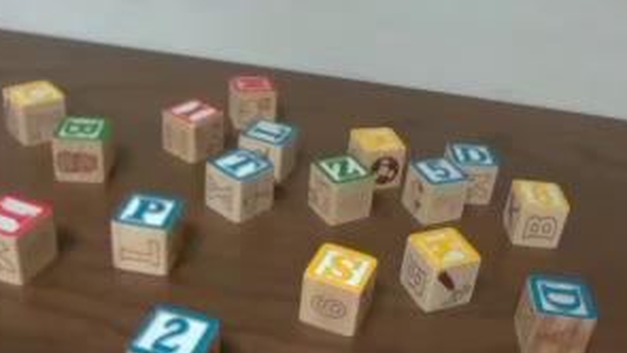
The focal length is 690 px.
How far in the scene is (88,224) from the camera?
40.5 centimetres

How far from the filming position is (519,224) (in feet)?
1.37

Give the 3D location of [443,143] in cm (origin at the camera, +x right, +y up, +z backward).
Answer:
(10.2, 2.6, -53.3)

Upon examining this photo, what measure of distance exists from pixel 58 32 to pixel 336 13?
9.78 inches

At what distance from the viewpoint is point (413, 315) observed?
36.0cm

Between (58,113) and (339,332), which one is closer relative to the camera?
(339,332)

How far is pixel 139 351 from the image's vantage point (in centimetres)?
28.3

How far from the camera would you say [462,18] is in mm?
579

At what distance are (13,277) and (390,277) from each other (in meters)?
0.19

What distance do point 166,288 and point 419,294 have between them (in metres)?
0.13

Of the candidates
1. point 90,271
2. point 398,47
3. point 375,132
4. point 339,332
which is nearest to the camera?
point 339,332

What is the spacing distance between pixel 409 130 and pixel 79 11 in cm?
30.7

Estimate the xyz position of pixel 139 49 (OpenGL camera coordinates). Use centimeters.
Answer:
(-15.3, 11.2, -63.1)

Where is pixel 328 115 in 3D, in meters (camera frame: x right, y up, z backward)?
(0.013, 0.048, -0.554)

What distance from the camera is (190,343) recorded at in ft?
0.95

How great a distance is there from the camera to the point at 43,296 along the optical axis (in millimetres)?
351

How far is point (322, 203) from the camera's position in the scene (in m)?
0.42

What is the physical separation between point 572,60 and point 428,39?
0.13m

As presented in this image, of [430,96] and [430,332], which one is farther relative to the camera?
[430,96]

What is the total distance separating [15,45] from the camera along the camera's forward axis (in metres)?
0.61

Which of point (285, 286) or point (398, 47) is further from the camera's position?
point (398, 47)

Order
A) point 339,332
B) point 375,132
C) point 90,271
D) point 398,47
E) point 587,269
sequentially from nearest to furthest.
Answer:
point 339,332 → point 90,271 → point 587,269 → point 375,132 → point 398,47

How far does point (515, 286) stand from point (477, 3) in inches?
10.92
